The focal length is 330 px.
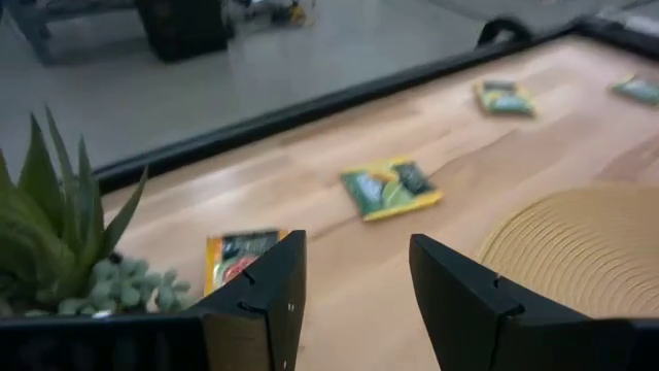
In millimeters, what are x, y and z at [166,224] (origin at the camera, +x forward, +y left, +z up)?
(272, 136, -29)

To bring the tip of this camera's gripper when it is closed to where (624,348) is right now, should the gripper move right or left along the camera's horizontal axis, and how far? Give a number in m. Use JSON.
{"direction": "right", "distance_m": 0.024}

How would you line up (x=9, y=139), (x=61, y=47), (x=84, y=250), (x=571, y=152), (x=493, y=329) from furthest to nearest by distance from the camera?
(x=61, y=47)
(x=9, y=139)
(x=571, y=152)
(x=84, y=250)
(x=493, y=329)

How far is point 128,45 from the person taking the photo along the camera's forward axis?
7.943 ft

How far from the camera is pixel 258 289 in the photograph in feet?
0.22

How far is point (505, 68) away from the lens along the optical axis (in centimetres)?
46.7

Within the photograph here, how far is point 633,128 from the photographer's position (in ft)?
1.22

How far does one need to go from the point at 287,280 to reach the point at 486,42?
0.59 meters

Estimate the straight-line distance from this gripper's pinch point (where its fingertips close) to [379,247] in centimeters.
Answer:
15.3

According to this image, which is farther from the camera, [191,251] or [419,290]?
[191,251]

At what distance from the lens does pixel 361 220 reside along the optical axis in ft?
0.91

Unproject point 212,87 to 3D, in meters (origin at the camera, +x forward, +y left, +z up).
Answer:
(2.054, 0.741, 0.626)

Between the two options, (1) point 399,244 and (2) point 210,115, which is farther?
(2) point 210,115

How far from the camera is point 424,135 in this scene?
0.36 meters

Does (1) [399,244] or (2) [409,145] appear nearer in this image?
(1) [399,244]

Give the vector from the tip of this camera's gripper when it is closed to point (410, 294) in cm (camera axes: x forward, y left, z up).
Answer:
(12.2, -4.4, -5.4)

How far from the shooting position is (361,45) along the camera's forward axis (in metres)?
2.53

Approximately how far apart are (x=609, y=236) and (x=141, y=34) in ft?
10.09

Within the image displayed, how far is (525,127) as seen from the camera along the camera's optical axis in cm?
37.1

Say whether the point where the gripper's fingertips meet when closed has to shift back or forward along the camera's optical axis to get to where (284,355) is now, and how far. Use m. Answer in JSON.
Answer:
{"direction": "back", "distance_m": 0.034}

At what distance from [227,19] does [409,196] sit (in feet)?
8.90

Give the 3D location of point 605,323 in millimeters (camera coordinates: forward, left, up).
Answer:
(40, -33, -16)

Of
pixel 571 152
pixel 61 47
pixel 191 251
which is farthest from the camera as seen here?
pixel 61 47

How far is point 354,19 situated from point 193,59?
1.43m

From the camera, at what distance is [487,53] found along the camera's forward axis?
478mm

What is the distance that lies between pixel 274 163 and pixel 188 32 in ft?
7.52

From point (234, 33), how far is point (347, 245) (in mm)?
2741
